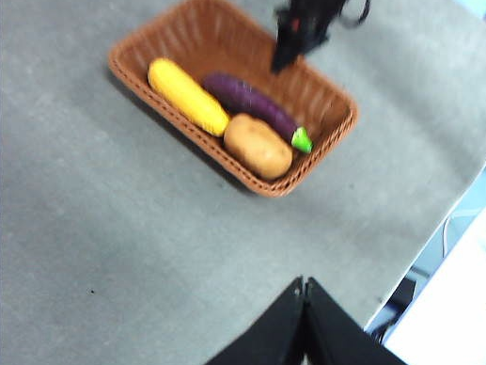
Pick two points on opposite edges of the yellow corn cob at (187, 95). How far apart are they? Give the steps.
True span ≈ 12.7 cm
Opposite edges: (150, 63), (225, 128)
Span in pixels = √((225 − 150)² + (128 − 63)²) = 99 px
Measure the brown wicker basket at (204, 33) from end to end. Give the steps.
True span ≈ 29.5 cm
Opposite edges: (152, 20), (320, 160)
Span in pixels = √((320 − 152)² + (160 − 20)²) = 219 px
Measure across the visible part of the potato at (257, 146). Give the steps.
True span ≈ 9.5 cm
Opposite edges: (230, 122), (286, 171)
Span in pixels = √((286 − 230)² + (171 − 122)²) = 74 px
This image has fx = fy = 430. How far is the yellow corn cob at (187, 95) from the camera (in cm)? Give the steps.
Distance from the camera = focal length × true span ÷ span in pixels = 430 × 12.7 ÷ 99 = 55.2 cm
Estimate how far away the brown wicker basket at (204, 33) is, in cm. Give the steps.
Distance from the camera = focal length × true span ÷ span in pixels = 430 × 29.5 ÷ 219 = 57.9 cm
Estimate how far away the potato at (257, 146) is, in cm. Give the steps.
Distance from the camera = focal length × true span ÷ span in pixels = 430 × 9.5 ÷ 74 = 55.2 cm
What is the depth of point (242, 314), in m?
0.487
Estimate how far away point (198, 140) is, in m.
0.510
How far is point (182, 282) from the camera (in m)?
0.489
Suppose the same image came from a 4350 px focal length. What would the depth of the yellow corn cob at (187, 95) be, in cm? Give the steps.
Distance from the camera = focal length × true span ÷ span in pixels = 4350 × 12.7 ÷ 99 = 558.0 cm
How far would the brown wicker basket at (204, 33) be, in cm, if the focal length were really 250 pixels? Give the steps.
Distance from the camera = focal length × true span ÷ span in pixels = 250 × 29.5 ÷ 219 = 33.7 cm
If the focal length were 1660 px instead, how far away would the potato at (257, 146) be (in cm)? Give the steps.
Distance from the camera = focal length × true span ÷ span in pixels = 1660 × 9.5 ÷ 74 = 213.1 cm
